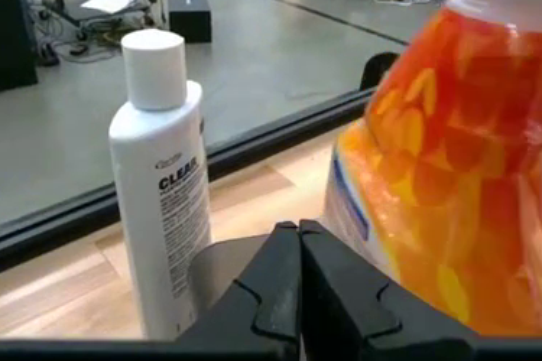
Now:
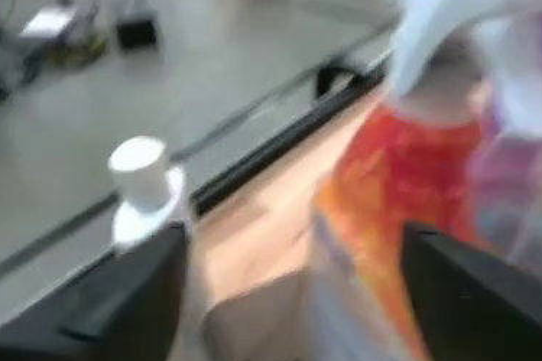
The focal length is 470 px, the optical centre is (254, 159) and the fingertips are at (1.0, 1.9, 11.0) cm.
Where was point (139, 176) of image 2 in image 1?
[150, 65]
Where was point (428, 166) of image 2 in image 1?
[499, 89]
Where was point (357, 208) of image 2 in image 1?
[388, 149]
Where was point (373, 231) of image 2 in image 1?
[405, 179]
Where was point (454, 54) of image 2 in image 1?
out of view
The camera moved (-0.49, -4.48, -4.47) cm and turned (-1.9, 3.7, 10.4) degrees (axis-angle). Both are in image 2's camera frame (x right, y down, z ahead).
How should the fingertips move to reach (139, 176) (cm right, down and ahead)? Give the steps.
Same point in image 1: (150, 65)
Lens distortion: small
With the camera's turn undone = (150, 65) rotated by (1.9, -3.7, -10.4) degrees = (100, 71)
Shift in y = 71 − 176 = -105 px
Pixels from centre = 71 − 159 = -88 px
Depth = (focal length × move down − pixels from centre × move ahead) / shift = (470 × (-4.48) − (-88) × (-4.47)) / (-105) = (-2105.6 − 393.36) / (-105) = -2498.96 / (-105) = 23.8 cm
Right of the camera = (x − centre x) × depth / focal length = (139 − 254) × 23.8 / 470 = -5.8 cm
Down from the camera = (y − centre y) × depth / focal length = (176 − 159) × 23.8 / 470 = 0.9 cm
Offset = (right, down, depth) − fingertips = (-5.8, 0.9, 23.8) − (1.0, 1.9, 11.0) = (-6.8, -1.0, 12.8) cm
If I closed now, would that point be between the fingertips? no
